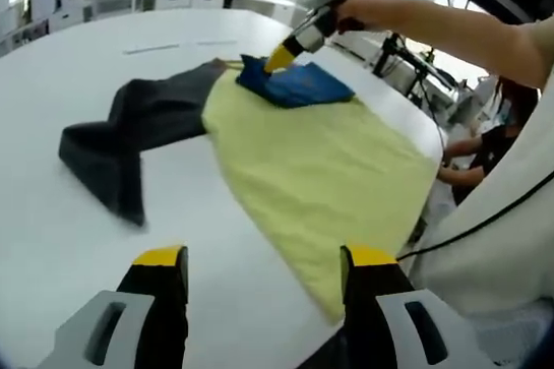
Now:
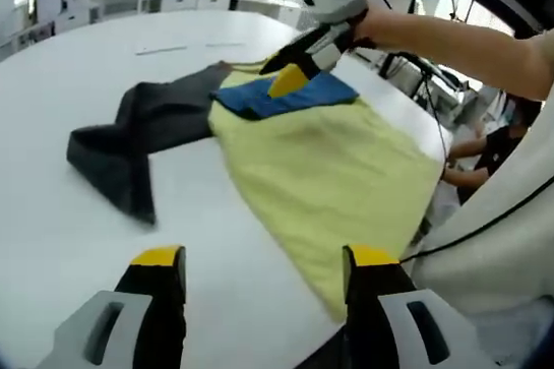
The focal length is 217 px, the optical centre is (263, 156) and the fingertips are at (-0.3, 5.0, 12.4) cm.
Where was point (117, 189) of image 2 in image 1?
[108, 189]
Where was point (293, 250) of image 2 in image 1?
[288, 250]
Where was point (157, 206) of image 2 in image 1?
[147, 205]
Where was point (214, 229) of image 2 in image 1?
[206, 228]
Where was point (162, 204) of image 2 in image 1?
[152, 204]
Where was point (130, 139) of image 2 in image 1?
[122, 137]
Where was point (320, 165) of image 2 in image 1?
[315, 163]
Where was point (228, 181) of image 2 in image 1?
[220, 179]
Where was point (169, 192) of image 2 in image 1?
[160, 191]
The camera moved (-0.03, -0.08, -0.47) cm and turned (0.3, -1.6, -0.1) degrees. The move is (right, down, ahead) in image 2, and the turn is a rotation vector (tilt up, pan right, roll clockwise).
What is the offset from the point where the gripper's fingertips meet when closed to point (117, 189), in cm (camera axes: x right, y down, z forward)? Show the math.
In image 1: (108, 189)
Lens distortion: too large to triangulate
Estimated depth ~ 16.1 cm
Right of the camera ~ -13.1 cm
Down from the camera ~ 3.0 cm
From the fingertips = (right, down, depth) - fingertips = (-13.1, 3.0, 16.1) - (-0.3, 5.0, 12.4) = (-12.8, -2.0, 3.7) cm
Is that point where the fingertips would close? no
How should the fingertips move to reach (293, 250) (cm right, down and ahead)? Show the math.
In image 1: (288, 250)
Lens distortion: small
Corrected for the turn = (288, 250) rotated by (-0.3, 1.6, 0.1) degrees = (294, 252)
Shift in y = 252 - 250 = 2 px, too small to triangulate
Estimated depth ~ 17.4 cm
Right of the camera ~ 2.6 cm
Down from the camera ~ 8.1 cm
From the fingertips = (right, down, depth) - fingertips = (2.6, 8.1, 17.4) - (-0.3, 5.0, 12.4) = (2.9, 3.1, 5.0) cm
Is that point where the fingertips would close? no
